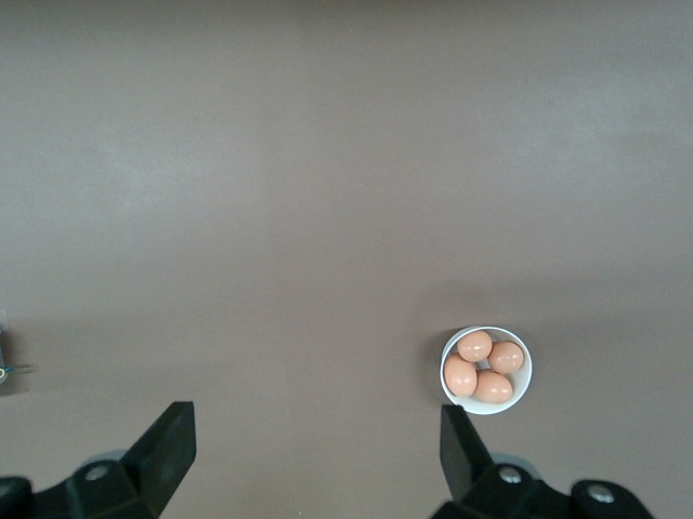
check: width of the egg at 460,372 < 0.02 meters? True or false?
False

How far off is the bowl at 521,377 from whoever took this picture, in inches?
22.0 inches

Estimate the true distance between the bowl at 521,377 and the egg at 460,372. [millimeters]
88 millimeters

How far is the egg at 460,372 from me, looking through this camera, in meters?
0.541 meters

